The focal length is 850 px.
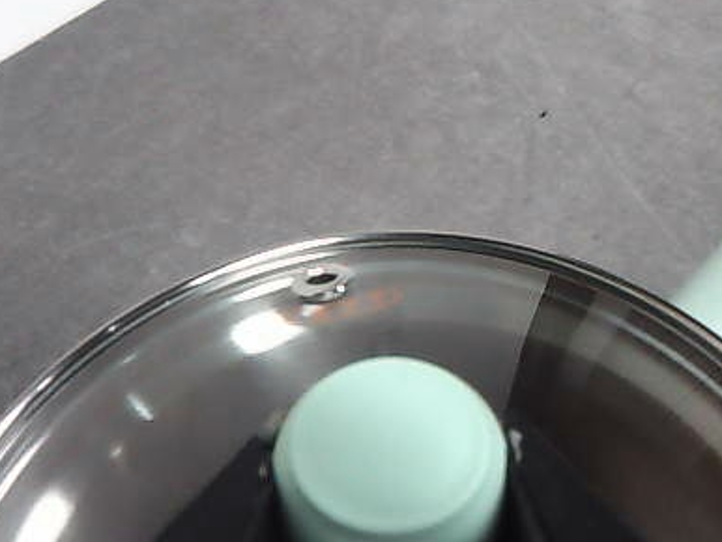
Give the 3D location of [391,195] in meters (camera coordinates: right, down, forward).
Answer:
(0.015, -0.037, 0.411)

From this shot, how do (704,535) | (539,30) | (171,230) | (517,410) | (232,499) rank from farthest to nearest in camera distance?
1. (539,30)
2. (171,230)
3. (517,410)
4. (704,535)
5. (232,499)

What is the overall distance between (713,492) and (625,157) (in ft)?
0.934

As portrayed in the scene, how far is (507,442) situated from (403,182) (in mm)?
314

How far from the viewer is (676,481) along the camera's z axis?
161 millimetres

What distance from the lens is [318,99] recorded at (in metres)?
0.463

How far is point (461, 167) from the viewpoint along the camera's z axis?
421 millimetres

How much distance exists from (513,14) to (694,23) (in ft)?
0.345

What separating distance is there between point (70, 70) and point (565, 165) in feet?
0.944

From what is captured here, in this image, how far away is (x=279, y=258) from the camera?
18.7cm

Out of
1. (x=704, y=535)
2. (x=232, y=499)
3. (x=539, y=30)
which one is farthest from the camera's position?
(x=539, y=30)

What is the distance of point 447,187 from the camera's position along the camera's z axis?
1.349 ft

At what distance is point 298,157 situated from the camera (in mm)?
432

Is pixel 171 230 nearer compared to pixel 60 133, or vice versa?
pixel 171 230

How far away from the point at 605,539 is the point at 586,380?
0.303 ft

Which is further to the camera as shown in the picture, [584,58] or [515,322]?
[584,58]

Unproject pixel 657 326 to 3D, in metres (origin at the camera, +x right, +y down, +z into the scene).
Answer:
(0.060, 0.011, 0.172)

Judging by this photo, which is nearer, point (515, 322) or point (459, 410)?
point (459, 410)

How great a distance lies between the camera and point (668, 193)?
1.310 ft

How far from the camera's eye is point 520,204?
40.1 cm

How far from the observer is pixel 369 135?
44.1cm

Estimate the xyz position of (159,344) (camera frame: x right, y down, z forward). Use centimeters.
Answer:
(-4.1, 1.5, 17.7)
